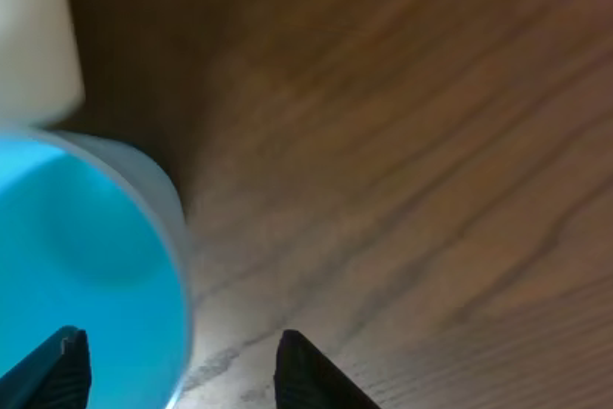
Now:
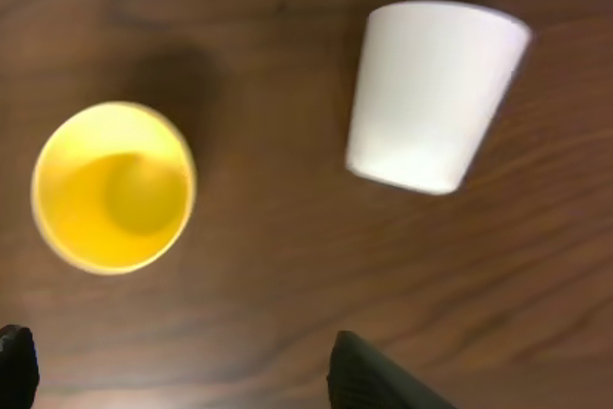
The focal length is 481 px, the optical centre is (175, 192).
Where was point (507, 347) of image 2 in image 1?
[429, 312]
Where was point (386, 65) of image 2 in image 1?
out of view
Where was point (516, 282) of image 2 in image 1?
[427, 210]
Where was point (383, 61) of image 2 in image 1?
out of view
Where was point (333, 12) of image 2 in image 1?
out of view
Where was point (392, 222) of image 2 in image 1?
[207, 162]
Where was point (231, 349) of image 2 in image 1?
hidden
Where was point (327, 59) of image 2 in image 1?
out of view
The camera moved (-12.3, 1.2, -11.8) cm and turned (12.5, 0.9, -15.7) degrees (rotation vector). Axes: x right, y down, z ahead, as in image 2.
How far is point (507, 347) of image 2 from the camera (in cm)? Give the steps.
Match in image 1: (429, 312)
Lens distortion: small
Corrected for the turn = (429, 312) rotated by (-12.5, -0.9, 15.7) degrees = (384, 501)
Parallax in y = 501 - 347 = 154 px
Pixels from centre = 501 - 192 = 309 px
Depth = (focal length * move down - pixels from centre * move ahead) / parallax = (481 * 1.2 - 309 * (-11.8)) / 154 = (577.2 - (-3646.2)) / 154 = 4223.4 / 154 = 27.4 cm
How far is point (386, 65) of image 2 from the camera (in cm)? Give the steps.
Match in image 1: out of view, so can't triangulate
Depth ≈ 24.3 cm
